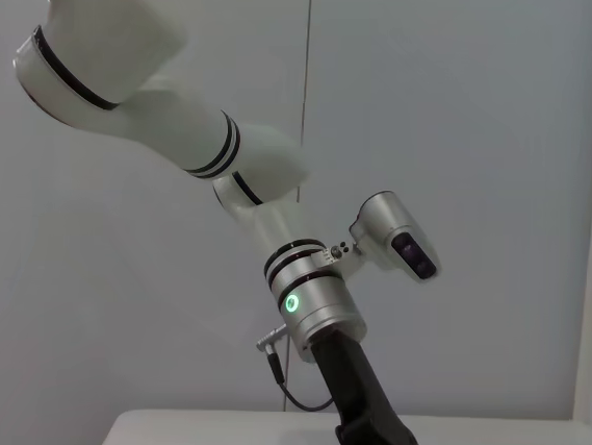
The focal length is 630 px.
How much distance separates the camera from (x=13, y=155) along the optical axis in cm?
74.8

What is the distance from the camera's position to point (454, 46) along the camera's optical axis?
0.793 meters

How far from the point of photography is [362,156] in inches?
31.23

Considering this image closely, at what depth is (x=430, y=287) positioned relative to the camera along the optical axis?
81.6cm

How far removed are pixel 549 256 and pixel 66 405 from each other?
25.25 inches

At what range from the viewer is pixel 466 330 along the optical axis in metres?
0.827

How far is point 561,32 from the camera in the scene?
80.8 centimetres

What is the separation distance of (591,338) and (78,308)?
652 mm

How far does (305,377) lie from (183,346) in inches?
6.22

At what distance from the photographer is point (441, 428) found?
2.503 ft

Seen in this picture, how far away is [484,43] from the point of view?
2.615 feet

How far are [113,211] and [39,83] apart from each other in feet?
1.294

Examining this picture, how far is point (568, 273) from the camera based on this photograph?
839mm

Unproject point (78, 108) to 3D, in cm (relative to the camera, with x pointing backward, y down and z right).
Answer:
(-39.3, -7.0, -13.3)

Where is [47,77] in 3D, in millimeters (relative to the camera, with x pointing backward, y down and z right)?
(-378, -85, -146)

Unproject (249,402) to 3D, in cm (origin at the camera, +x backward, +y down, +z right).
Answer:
(-79.2, 22.5, -5.8)

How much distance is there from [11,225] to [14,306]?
0.096m

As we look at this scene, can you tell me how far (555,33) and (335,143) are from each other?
1.040 ft
